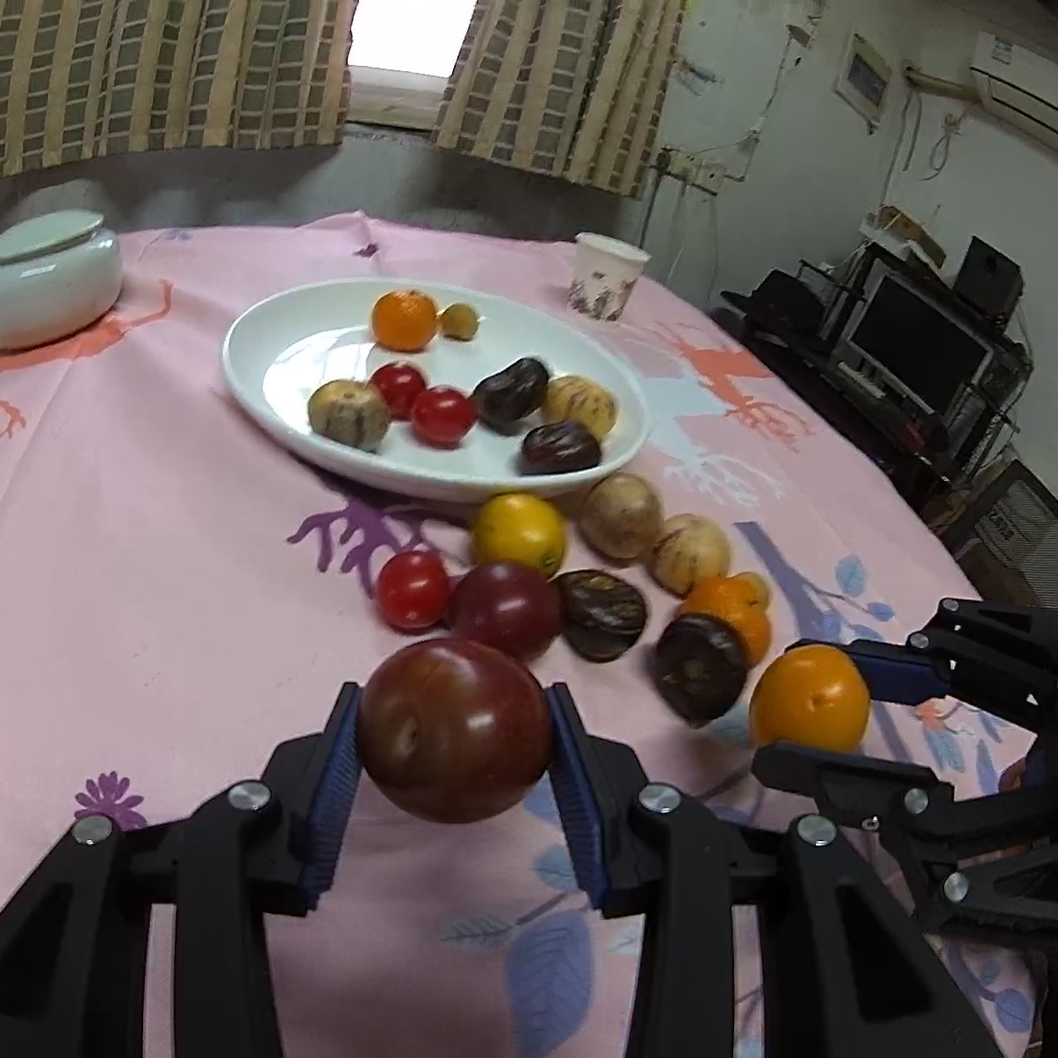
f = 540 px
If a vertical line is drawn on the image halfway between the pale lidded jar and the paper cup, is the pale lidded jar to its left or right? Left
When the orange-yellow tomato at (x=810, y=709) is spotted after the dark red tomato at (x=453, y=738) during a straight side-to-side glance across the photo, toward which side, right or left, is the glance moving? Right
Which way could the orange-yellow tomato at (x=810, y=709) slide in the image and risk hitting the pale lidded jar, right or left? Left
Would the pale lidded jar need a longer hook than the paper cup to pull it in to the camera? No
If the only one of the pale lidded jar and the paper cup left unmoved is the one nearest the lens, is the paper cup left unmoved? No
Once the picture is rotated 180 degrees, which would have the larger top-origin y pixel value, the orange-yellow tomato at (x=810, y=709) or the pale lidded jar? The pale lidded jar
